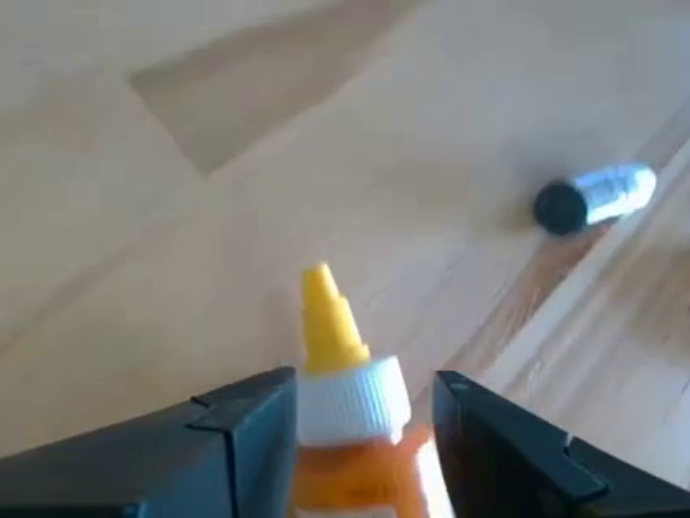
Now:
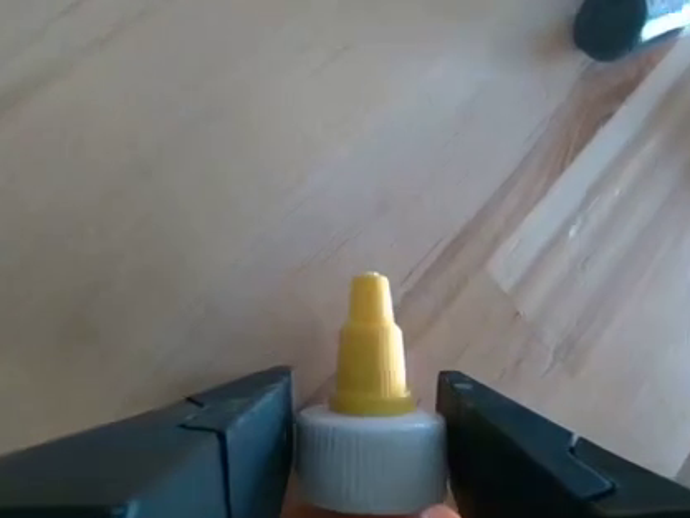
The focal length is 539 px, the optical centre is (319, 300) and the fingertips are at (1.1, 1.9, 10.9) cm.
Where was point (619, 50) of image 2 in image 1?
[571, 228]
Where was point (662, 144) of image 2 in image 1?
[607, 301]
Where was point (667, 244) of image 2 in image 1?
[615, 384]
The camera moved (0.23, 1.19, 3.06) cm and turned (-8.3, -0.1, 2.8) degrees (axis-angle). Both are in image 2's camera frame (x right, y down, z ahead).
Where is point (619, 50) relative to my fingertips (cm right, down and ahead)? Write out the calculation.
Same point in image 1: (571, 228)
Lens distortion: small
With the camera's turn undone = (571, 228) rotated by (8.3, 0.1, -2.8) degrees = (574, 133)
Shift in y = 133 - 50 = 83 px
Pixels from centre = 133 - 300 = -167 px
Depth = (focal length * move down - pixels from centre * move ahead) / shift = (539 * 1.19 - (-167) * 3.06) / 83 = (641.41 - (-511.02)) / 83 = 1152.43 / 83 = 13.9 cm
Right of the camera = (x - centre x) * depth / focal length = (619 - 319) * 13.9 / 539 = 7.7 cm
Down from the camera = (y - centre y) * depth / focal length = (50 - 300) * 13.9 / 539 = -6.4 cm
Offset = (right, down, depth) - fingertips = (7.7, -6.4, 13.9) - (1.1, 1.9, 10.9) = (6.6, -8.3, 3.0) cm
Between the fingers? no
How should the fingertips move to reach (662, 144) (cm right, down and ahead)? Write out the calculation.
Same point in image 1: (607, 301)
Lens distortion: small
With the camera's turn undone = (607, 301) rotated by (8.3, 0.1, -2.8) degrees = (610, 208)
Shift in y = 208 - 144 = 64 px
Pixels from centre = 208 - 300 = -92 px
Depth = (focal length * move down - pixels from centre * move ahead) / shift = (539 * 1.19 - (-92) * 3.06) / 64 = (641.41 - (-281.52)) / 64 = 922.93 / 64 = 14.4 cm
Right of the camera = (x - centre x) * depth / focal length = (662 - 319) * 14.4 / 539 = 9.2 cm
Down from the camera = (y - centre y) * depth / focal length = (144 - 300) * 14.4 / 539 = -4.2 cm
Offset = (right, down, depth) - fingertips = (9.2, -4.2, 14.4) - (1.1, 1.9, 10.9) = (8.1, -6.1, 3.5) cm
Between the fingers? no
